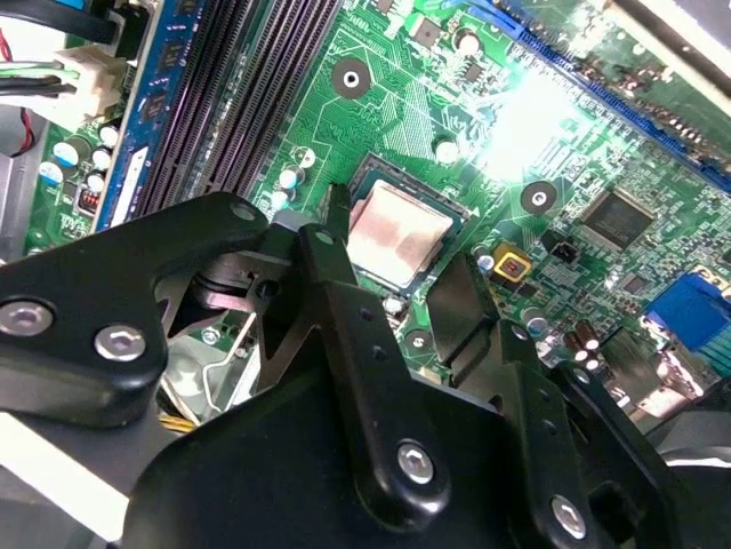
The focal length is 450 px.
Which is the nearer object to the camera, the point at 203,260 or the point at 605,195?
the point at 203,260

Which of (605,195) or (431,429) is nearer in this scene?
(431,429)

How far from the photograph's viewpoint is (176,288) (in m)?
0.091

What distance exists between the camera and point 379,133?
0.148 m

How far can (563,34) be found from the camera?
0.322ft

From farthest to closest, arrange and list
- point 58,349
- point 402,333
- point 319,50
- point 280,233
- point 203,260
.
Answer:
point 402,333
point 319,50
point 280,233
point 203,260
point 58,349

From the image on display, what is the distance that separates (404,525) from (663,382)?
0.463 feet

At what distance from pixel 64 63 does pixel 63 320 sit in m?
0.091

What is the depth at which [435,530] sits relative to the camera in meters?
0.062

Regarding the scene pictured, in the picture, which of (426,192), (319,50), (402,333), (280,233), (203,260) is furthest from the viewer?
(402,333)

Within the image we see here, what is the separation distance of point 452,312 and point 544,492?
0.240ft

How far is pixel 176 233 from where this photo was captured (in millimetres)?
89

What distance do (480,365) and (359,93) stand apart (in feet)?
0.296

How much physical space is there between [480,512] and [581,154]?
0.124m

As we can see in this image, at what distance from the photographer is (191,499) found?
52mm

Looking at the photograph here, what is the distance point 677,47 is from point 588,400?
0.261 ft

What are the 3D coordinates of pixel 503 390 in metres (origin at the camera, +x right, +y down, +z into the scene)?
(0.030, 0.026, 0.098)

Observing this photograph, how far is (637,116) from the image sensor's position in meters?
0.132

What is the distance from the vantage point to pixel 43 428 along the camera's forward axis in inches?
2.33

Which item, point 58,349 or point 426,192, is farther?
point 426,192

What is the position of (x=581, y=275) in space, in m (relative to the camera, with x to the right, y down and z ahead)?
(0.084, 0.001, 0.173)

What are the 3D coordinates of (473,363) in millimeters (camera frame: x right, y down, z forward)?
(29, 24, 120)

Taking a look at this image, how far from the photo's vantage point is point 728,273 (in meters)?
0.169
